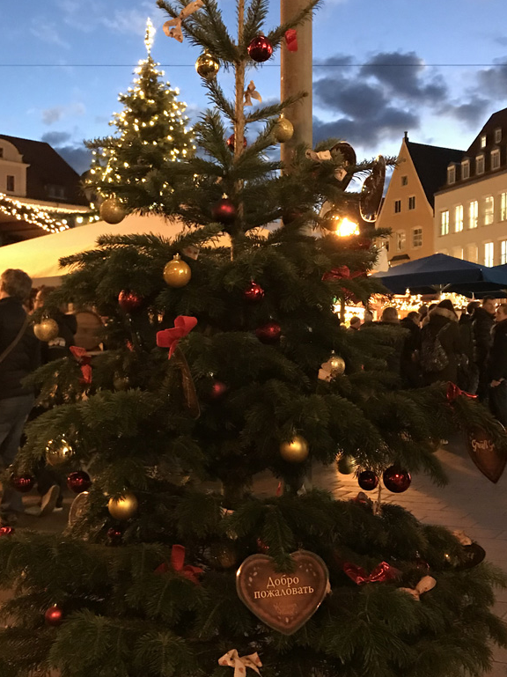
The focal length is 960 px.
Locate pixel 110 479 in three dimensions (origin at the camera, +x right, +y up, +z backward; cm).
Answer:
(-41, -40, -274)

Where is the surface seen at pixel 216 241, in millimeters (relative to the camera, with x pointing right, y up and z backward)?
(-125, 321, -3190)

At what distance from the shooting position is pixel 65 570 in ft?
8.91

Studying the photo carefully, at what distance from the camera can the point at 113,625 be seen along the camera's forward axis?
8.41 feet

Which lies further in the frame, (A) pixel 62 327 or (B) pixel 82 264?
(A) pixel 62 327

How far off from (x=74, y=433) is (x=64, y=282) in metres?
0.59

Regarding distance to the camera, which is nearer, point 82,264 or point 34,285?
point 82,264

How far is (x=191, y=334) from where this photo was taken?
9.35ft

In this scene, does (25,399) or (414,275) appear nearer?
(25,399)

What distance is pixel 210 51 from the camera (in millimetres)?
3246

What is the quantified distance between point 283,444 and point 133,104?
814 inches

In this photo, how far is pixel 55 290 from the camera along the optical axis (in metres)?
3.11

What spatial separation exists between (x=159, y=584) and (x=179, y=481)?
479mm

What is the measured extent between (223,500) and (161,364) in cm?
47

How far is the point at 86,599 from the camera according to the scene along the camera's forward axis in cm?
285

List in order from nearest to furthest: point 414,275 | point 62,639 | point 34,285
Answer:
1. point 62,639
2. point 34,285
3. point 414,275

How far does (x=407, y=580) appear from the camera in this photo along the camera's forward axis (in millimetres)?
2875

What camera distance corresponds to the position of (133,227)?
324 inches

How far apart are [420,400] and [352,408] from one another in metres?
0.33

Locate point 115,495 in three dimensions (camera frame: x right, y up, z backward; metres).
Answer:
(-0.40, -0.46, -2.80)

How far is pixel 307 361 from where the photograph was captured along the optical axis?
3.01 m

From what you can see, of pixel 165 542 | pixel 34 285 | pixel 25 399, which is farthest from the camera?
pixel 34 285

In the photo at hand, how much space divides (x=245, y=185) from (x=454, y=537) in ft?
4.42
